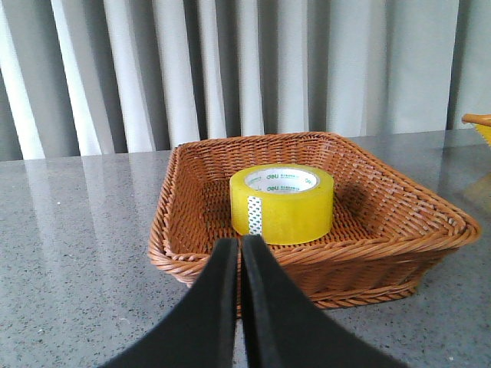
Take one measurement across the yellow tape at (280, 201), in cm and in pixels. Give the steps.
Real span ≈ 10.1 cm
Edge pixels: (231, 204), (332, 204)
Span in pixels = 332 - 231 = 101 px
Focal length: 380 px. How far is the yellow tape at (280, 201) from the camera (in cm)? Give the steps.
Distance = focal length × real span / span in pixels = 380 × 10.1 / 101 = 38.0 cm
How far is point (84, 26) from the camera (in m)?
0.67
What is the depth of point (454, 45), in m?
0.72
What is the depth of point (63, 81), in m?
0.73
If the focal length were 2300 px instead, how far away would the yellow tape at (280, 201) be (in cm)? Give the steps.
Distance = focal length × real span / span in pixels = 2300 × 10.1 / 101 = 230.0 cm
